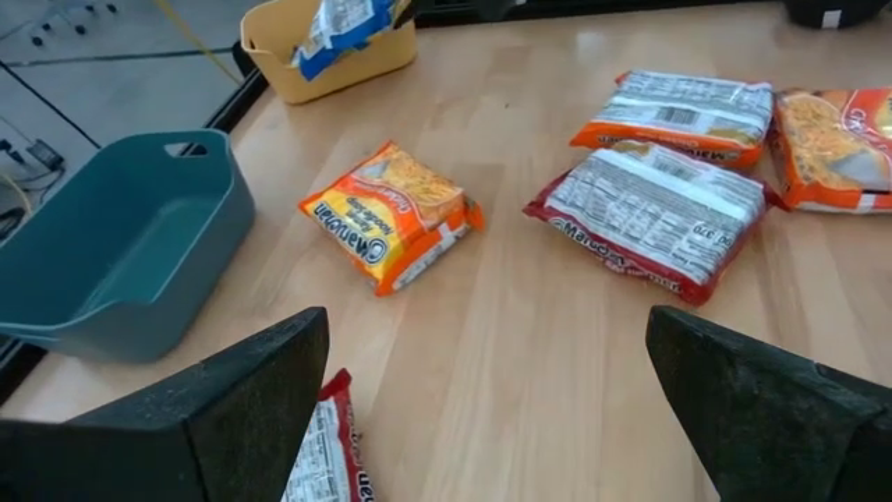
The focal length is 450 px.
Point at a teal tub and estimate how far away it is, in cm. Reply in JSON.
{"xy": [116, 258], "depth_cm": 41.4}
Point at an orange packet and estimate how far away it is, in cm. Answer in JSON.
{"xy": [831, 137], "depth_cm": 31.0}
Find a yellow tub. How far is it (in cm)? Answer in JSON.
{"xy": [392, 49], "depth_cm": 53.4}
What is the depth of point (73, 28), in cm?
373.0
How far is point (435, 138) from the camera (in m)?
0.454
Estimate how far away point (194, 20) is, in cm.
335.0
